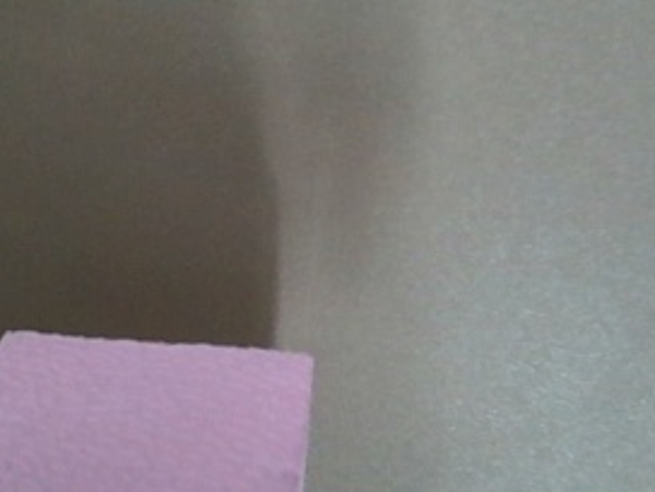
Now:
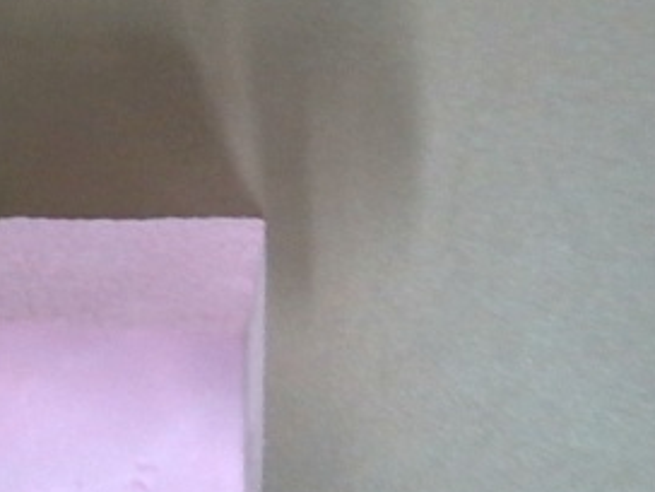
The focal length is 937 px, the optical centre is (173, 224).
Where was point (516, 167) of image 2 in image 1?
hidden
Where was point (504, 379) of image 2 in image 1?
out of view
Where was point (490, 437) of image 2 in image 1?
out of view
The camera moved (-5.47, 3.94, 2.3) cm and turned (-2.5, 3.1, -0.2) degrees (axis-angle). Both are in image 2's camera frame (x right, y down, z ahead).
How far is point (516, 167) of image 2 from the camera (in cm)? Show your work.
Match in image 1: hidden, so can't triangulate
Estimated depth ~ 18.9 cm
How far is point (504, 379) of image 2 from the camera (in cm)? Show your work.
Match in image 1: out of view, so can't triangulate
Estimated depth ~ 20.3 cm
